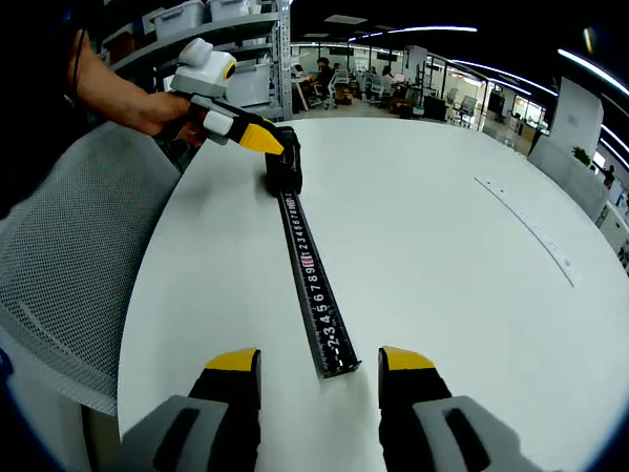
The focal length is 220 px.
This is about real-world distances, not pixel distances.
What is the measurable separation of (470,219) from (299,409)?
0.307 meters

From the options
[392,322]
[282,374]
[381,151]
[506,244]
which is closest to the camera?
[282,374]

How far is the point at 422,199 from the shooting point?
0.292m

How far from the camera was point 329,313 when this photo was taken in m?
0.161

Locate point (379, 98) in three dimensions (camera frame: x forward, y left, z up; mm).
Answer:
(4278, -1469, 3207)

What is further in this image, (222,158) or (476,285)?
(222,158)

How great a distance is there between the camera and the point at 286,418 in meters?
0.110

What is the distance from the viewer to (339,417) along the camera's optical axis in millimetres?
110

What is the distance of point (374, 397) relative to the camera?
11.9cm

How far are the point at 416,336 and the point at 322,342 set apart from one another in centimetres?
7.6

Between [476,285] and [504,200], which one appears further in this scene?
[504,200]

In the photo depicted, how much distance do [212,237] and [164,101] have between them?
0.621 feet

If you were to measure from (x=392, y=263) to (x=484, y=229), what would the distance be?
0.166m

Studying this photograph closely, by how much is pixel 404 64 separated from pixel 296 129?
5995mm

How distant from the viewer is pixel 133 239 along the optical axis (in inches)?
9.74

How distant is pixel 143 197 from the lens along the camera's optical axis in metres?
0.284

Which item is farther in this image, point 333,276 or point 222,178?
point 222,178

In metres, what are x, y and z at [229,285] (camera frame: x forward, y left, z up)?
(0.195, 0.080, -0.046)

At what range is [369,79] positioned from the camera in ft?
14.050

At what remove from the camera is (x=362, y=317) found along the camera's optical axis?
16.7 cm

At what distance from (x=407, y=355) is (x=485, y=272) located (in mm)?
179

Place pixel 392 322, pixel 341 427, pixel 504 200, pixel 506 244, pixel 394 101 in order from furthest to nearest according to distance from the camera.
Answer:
pixel 394 101 > pixel 504 200 > pixel 506 244 > pixel 392 322 > pixel 341 427

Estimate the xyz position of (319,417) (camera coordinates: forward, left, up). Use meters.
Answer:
(0.111, -0.002, -0.120)
